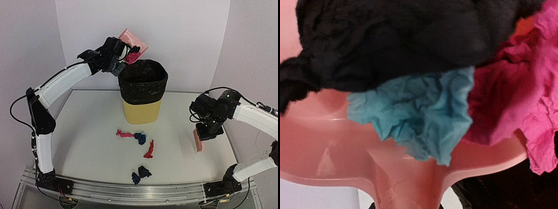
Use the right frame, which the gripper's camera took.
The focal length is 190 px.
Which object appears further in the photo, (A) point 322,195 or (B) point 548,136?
(A) point 322,195

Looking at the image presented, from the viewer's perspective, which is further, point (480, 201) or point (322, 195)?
point (322, 195)

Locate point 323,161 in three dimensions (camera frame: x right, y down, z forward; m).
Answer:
(-0.034, 0.020, 0.060)

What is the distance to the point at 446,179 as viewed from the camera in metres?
0.062

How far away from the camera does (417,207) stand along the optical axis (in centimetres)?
7.0

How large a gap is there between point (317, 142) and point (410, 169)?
0.038m

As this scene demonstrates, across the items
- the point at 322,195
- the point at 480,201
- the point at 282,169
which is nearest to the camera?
the point at 282,169

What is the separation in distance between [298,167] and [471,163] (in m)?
0.061

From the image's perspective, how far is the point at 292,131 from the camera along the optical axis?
0.064 m

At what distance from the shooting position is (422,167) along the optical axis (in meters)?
0.068

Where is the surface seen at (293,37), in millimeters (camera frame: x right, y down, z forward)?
(-47, -26, 59)

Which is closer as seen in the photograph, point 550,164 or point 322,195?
point 550,164

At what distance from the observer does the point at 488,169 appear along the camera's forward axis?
0.209 feet

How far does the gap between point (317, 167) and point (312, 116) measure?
0.025 metres

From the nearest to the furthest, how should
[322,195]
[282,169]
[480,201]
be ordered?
[282,169] < [480,201] < [322,195]

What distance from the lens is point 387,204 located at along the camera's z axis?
6.7 cm

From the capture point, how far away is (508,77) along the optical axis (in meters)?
0.058

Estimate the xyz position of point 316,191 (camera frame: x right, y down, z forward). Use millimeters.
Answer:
(-326, 277, 501)

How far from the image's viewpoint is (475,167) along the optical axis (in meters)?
0.063

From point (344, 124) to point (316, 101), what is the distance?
1.6 centimetres

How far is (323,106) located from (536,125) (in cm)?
8.7

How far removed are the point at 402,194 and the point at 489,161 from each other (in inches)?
1.40

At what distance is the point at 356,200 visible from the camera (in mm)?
593
